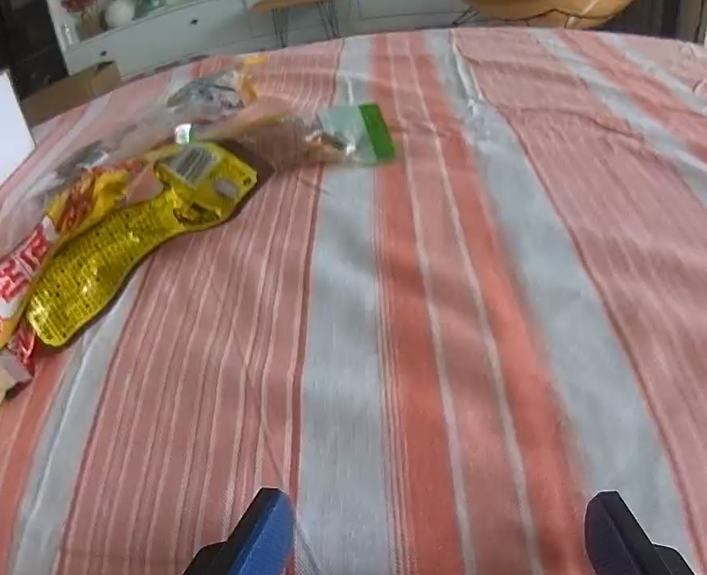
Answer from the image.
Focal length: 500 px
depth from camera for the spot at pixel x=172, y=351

7.1 inches.

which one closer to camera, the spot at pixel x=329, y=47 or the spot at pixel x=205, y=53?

The spot at pixel x=329, y=47.

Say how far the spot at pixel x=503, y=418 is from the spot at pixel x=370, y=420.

1.6 inches.

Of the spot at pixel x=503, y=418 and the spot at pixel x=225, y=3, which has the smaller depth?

The spot at pixel x=503, y=418.

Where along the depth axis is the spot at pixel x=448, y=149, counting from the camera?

10.3 inches.

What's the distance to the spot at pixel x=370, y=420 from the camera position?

5.7 inches.

